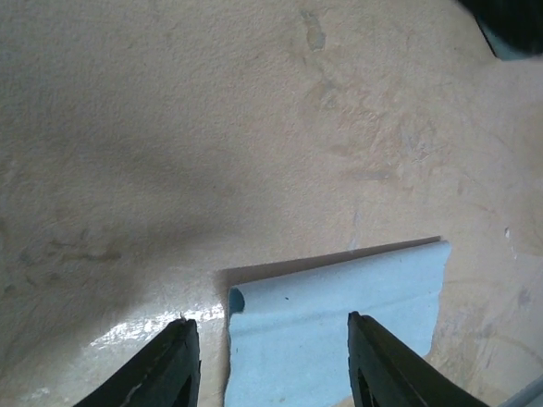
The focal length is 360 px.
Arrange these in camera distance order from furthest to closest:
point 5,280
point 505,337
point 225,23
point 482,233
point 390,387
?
point 505,337 > point 482,233 > point 225,23 > point 5,280 > point 390,387

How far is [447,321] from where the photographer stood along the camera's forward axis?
0.720 ft

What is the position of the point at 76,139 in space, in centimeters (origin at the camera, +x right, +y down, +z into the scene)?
(-5.1, -1.7, 9.4)

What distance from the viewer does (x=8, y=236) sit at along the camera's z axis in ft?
0.288

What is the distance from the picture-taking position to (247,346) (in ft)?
0.435

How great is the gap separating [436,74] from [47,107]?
0.558 ft

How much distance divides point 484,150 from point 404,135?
7.9 centimetres

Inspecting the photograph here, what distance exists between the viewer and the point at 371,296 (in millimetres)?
168

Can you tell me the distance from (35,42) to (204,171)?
0.179 ft

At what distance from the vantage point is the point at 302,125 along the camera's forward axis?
5.35 inches

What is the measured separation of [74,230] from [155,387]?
5.1 cm

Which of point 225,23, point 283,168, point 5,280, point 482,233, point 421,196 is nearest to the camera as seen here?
point 5,280

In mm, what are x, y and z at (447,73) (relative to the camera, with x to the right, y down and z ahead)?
(90, -66, 185)

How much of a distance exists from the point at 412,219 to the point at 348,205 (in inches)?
1.90

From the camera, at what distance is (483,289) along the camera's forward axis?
0.241m

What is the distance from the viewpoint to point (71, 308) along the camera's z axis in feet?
0.322

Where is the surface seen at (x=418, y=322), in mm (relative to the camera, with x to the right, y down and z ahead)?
(81, 65, 198)

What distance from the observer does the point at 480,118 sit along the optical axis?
21.0 cm

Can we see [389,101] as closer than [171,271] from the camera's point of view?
No

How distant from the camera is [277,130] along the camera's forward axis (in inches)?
5.11

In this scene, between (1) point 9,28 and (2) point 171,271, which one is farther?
(2) point 171,271

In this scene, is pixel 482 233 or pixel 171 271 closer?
pixel 171 271

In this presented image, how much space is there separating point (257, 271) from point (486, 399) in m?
0.247
